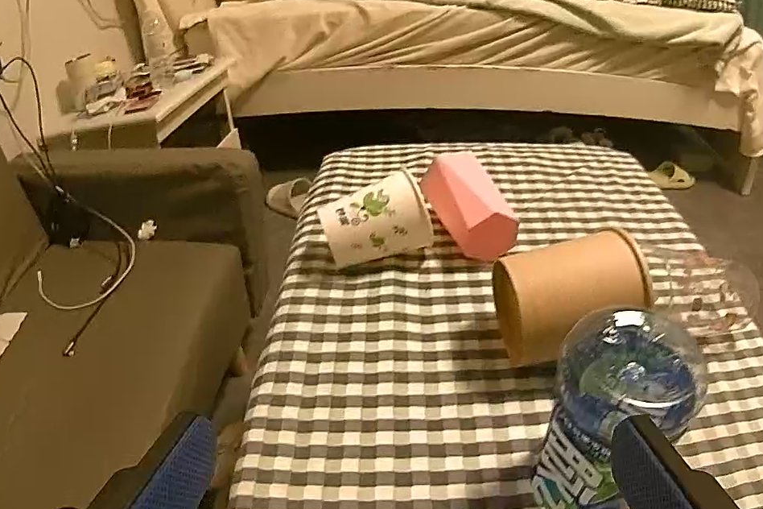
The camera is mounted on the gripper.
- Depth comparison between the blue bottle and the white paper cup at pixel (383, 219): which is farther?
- the white paper cup
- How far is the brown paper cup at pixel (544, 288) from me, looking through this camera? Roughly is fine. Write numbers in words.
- two hundred eighty-seven millimetres
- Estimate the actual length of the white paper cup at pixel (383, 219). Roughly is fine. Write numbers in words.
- eighty-one millimetres
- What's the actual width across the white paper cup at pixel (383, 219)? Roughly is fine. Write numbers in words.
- fifty-seven millimetres
